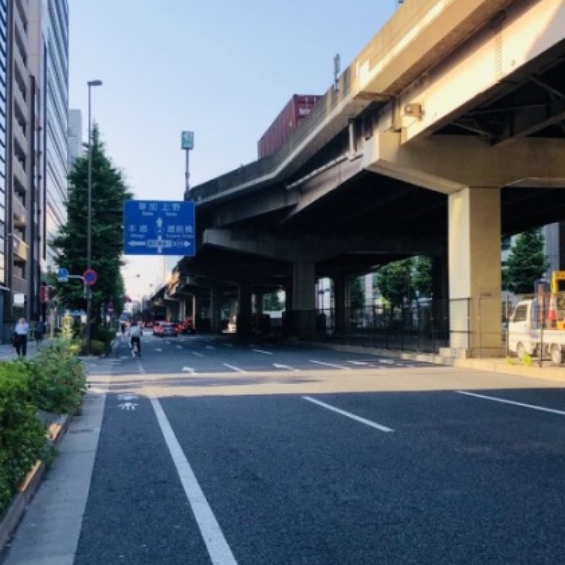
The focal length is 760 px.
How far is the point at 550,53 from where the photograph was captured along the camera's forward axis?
51.2 ft

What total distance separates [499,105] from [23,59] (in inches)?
2085

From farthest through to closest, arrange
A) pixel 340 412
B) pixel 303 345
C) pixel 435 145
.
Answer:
pixel 303 345 > pixel 435 145 > pixel 340 412

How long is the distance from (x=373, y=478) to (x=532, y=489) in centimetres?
145

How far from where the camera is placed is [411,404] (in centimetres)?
1294

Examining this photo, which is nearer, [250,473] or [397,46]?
[250,473]

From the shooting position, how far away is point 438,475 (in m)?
7.25

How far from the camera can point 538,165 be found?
80.1 ft

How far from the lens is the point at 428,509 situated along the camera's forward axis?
6032 mm

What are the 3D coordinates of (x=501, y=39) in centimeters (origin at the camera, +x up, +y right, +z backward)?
(546, 492, -1716)

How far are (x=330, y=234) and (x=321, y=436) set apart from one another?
38251mm

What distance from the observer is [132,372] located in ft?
78.5

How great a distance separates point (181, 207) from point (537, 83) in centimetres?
1923

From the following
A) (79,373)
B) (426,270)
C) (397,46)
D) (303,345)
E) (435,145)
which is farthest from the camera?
(426,270)

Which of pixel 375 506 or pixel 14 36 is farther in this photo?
pixel 14 36

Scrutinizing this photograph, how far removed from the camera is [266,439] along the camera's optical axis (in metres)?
9.61

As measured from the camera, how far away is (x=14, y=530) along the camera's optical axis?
581cm

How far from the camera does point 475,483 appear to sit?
22.5 ft

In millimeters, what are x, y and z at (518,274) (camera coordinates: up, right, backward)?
(629, 18548, -59506)

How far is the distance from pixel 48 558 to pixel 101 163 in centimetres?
3733

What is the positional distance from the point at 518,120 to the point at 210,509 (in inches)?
760

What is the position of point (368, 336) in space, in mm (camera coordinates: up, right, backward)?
(-2700, 4323, -38224)

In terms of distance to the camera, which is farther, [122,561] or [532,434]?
[532,434]
